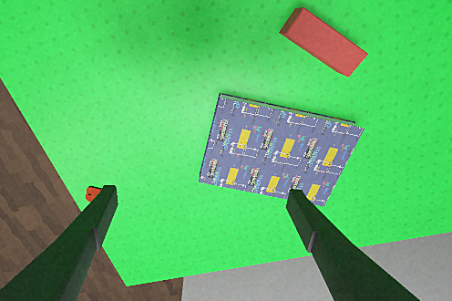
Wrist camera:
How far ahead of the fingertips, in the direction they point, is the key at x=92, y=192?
0.188 m
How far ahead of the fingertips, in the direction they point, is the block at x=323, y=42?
0.147 m
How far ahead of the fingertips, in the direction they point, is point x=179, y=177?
0.184 m
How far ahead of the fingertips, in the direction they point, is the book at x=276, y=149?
0.156 m
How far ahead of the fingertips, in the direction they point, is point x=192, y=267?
0.182 m
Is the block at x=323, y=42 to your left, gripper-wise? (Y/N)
N
